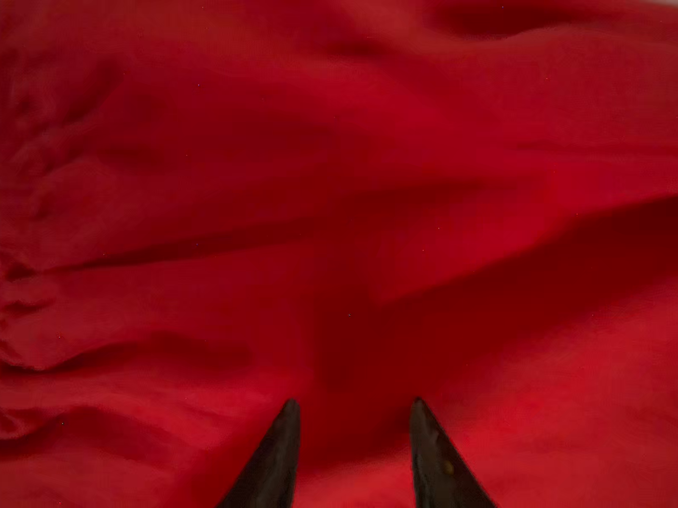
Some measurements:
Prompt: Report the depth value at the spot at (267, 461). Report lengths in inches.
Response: 2.8

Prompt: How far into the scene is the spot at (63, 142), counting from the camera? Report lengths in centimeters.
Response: 10.1

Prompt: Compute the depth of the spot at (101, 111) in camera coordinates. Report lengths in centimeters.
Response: 10.1

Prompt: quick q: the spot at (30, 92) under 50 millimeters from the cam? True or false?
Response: false

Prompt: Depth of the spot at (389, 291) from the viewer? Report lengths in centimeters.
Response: 10.8

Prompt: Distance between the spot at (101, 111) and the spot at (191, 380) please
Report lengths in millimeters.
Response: 93

